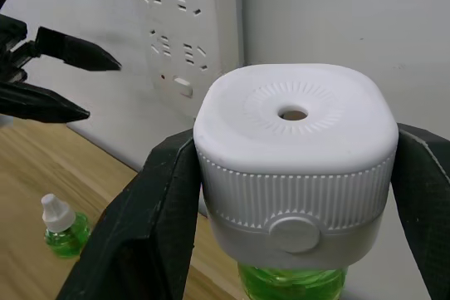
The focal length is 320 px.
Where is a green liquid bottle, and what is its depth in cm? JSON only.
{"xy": [291, 282], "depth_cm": 9.5}
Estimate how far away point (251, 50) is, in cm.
23.9
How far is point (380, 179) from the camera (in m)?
0.08
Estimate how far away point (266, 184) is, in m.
0.08
